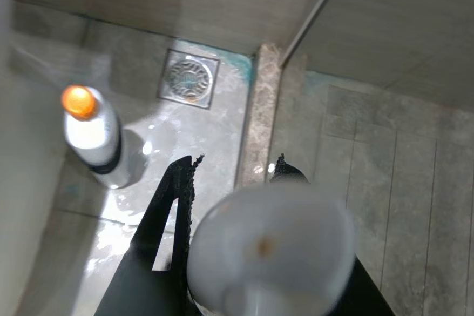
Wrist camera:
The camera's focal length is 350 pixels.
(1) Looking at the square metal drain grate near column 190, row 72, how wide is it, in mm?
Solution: Roughly 102 millimetres
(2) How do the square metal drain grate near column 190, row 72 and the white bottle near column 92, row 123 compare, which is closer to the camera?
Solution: The white bottle
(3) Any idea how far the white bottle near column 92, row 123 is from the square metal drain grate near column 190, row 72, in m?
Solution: Roughly 0.344 metres
